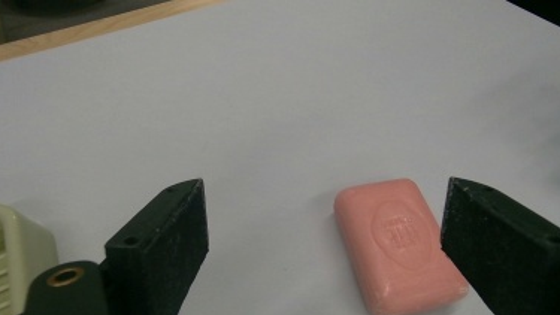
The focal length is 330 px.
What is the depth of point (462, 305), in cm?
18.6
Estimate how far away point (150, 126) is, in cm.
26.0
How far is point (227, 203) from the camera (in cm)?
22.1
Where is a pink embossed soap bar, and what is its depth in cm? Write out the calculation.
Position in the image: (411, 279)
Edges: (379, 182), (422, 311)
Span in pixels = √((422 − 379)² + (311 − 182)²) = 136 px
Actual span ≈ 7.5 cm
Distance from the camera = focal length × actual span ÷ span in pixels = 330 × 7.5 ÷ 136 = 18.2 cm
